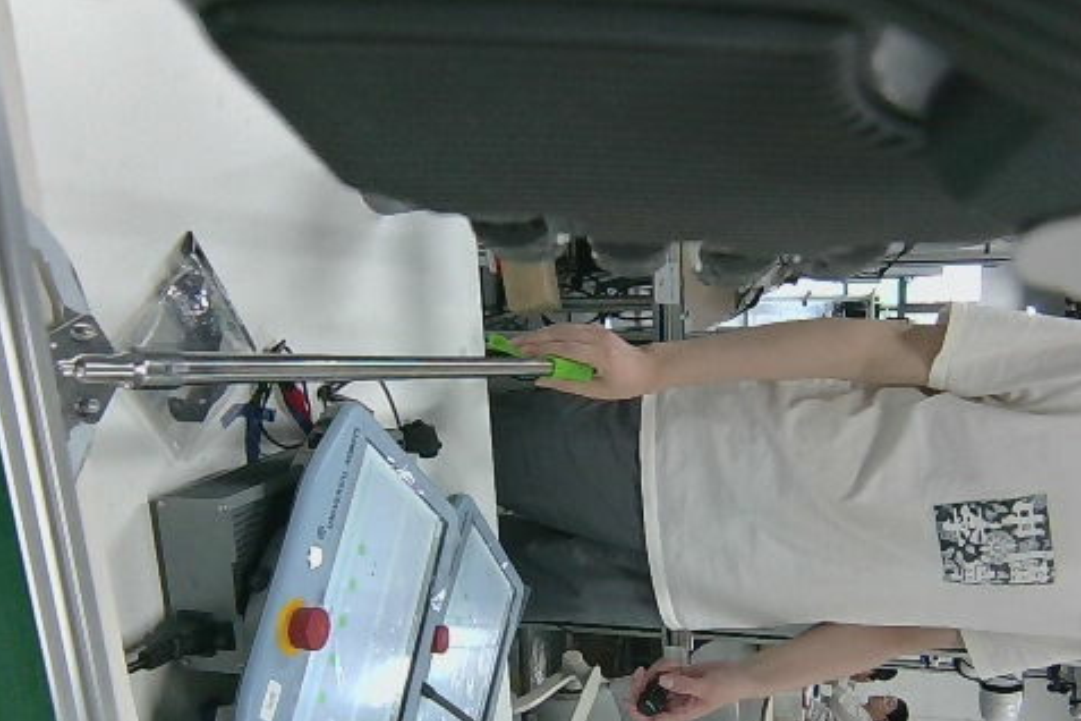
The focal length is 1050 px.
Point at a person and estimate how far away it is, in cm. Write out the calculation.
Pixel: (812, 481)
Endpoints: (917, 324), (932, 648)
Size in the image = sqrt((932 - 917)^2 + (648 - 324)^2) = 324 px
Physical size: about 38.0 cm
Distance from the camera = focal length * physical size / size in the image = 1050 * 38.0 / 324 = 123.1 cm
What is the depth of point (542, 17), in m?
0.075
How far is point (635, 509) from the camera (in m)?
1.227
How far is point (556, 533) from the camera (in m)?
1.331
